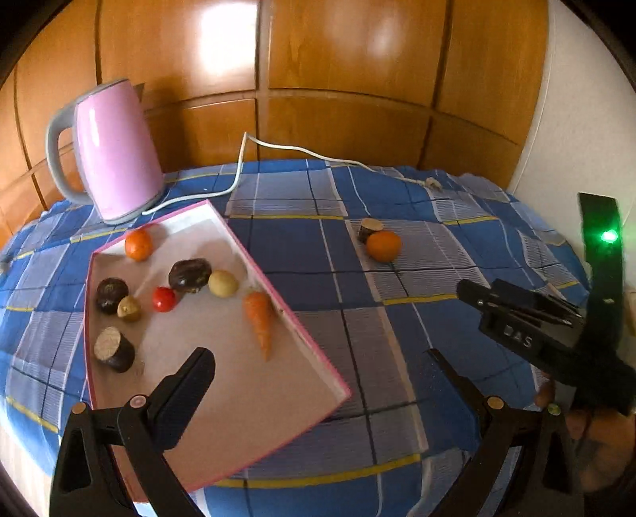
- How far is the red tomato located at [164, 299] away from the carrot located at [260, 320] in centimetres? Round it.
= 10
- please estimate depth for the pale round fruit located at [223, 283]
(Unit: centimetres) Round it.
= 22
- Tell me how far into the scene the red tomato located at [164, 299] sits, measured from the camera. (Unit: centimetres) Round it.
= 20
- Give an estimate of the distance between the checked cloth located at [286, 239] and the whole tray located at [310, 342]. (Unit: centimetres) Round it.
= 16
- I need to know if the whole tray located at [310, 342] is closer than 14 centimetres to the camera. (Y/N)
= N
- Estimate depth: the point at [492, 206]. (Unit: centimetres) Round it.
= 46
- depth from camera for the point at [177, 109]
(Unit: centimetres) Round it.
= 36
